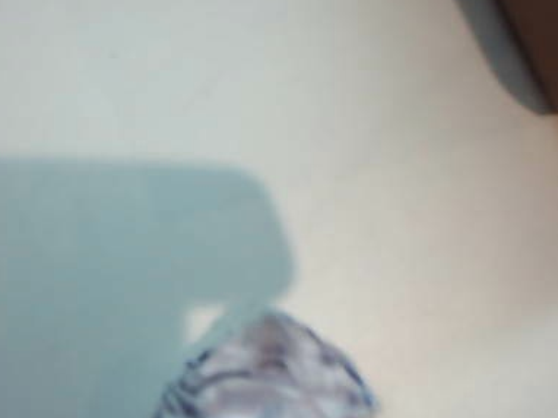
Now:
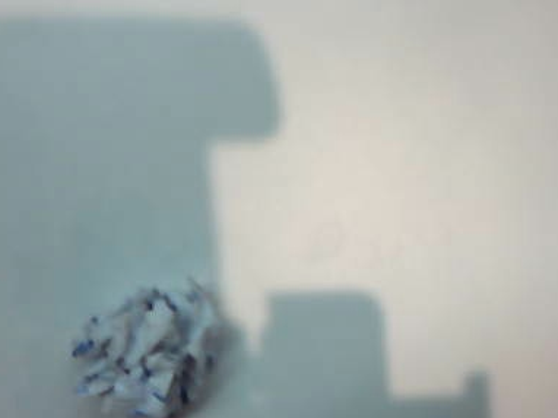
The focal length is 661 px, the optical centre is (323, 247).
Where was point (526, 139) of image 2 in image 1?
out of view
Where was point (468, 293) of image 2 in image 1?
out of view
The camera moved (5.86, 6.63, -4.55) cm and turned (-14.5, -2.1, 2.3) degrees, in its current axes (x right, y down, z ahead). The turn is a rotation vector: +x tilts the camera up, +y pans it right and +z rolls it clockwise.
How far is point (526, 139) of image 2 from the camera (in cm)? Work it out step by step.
In image 1: out of view, so can't triangulate
Depth ≈ 17.8 cm
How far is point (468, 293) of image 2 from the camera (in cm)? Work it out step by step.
In image 1: out of view, so can't triangulate
Depth ≈ 18.3 cm
